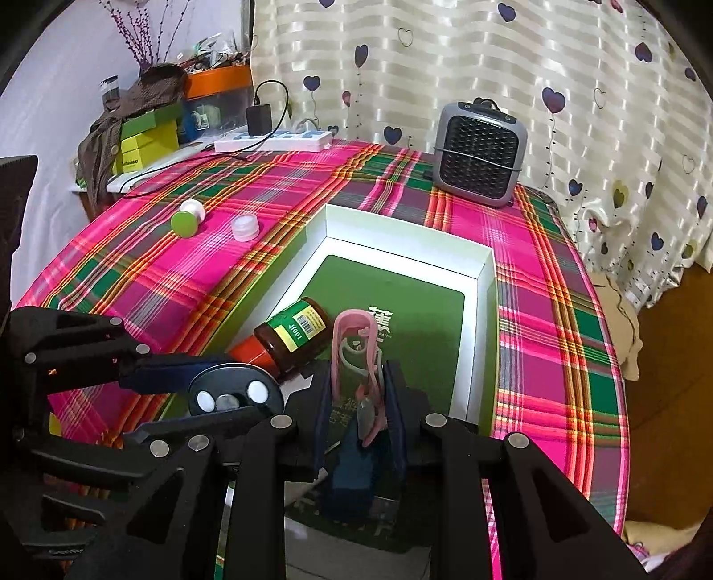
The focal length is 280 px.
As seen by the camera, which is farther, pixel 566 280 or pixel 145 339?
pixel 566 280

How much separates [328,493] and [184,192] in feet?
1.389

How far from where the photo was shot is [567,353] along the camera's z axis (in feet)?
0.561

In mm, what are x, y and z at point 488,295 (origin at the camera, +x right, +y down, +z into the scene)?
(95, -3, 180)

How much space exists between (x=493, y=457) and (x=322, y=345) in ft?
0.360

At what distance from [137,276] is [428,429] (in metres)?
0.285

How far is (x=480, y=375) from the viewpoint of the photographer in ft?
0.489

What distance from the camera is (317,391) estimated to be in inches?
3.75

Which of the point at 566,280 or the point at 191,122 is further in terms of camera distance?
the point at 191,122

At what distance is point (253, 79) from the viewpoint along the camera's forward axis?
1.826ft

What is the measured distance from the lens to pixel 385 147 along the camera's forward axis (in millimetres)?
485

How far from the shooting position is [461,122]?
0.879ft

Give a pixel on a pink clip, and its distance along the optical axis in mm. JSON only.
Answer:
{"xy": [356, 316], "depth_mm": 125}

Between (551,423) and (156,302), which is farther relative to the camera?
(156,302)

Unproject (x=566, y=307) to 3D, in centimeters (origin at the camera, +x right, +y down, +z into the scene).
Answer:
(20.4, 0.8, 20.7)

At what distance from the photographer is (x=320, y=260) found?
0.224 metres

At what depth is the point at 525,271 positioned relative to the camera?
0.785 feet

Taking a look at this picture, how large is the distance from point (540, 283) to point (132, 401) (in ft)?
1.182
